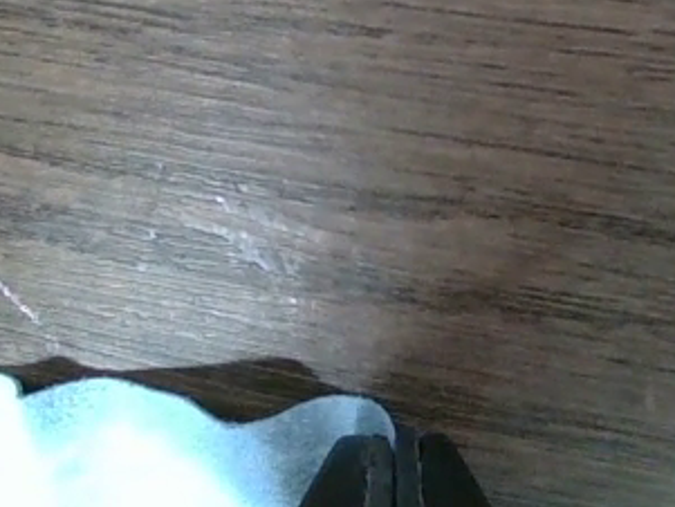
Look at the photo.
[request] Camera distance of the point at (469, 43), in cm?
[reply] From where the picture was taken, the point at (469, 43) is about 7.7 cm away.
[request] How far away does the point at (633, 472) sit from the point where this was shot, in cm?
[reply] From the lens, the point at (633, 472) is about 9.3 cm away.
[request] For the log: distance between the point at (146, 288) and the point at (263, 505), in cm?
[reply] The distance from the point at (146, 288) to the point at (263, 505) is 2.9 cm.
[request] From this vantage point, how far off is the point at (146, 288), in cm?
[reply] In camera coordinates, the point at (146, 288) has a depth of 9.6 cm.
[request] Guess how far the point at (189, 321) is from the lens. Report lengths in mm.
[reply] The camera is separated from the point at (189, 321) by 97 mm.
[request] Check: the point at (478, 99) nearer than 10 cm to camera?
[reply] Yes.
